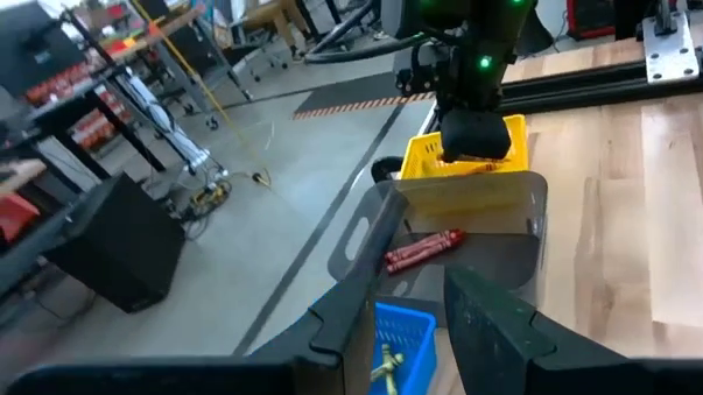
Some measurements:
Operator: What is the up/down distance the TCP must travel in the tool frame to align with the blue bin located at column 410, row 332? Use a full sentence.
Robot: The TCP, moving up or down in the tool frame to center on the blue bin located at column 410, row 332, needs to go 16.3 cm down.
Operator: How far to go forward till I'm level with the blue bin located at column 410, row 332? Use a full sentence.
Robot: Along the gripper's pointing direction, the blue bin located at column 410, row 332 lies ahead of the fingertips by 18.7 cm.
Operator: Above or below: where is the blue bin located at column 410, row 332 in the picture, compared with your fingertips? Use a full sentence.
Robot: In the picture, the blue bin located at column 410, row 332 is below the fingertips.
